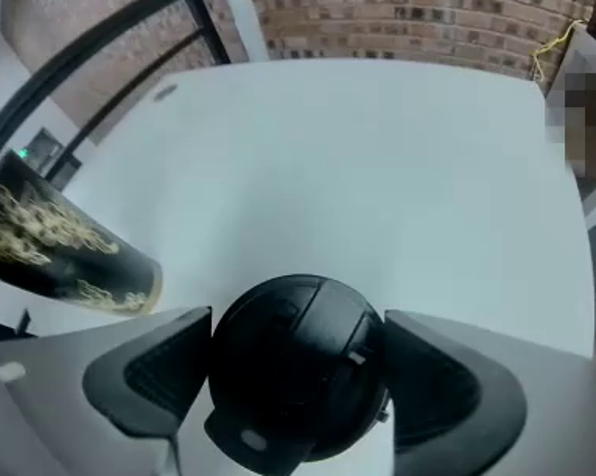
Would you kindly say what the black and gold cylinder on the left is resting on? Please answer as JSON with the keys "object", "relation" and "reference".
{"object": "black and gold cylinder", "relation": "on", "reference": "white table"}
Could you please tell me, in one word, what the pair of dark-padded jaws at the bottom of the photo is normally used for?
Gripping
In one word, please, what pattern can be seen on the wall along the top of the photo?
Brick
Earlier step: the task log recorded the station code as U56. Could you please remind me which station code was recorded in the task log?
The recorded station code was U56.
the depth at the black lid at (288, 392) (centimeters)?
10 centimetres
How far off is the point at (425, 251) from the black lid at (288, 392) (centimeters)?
14 centimetres
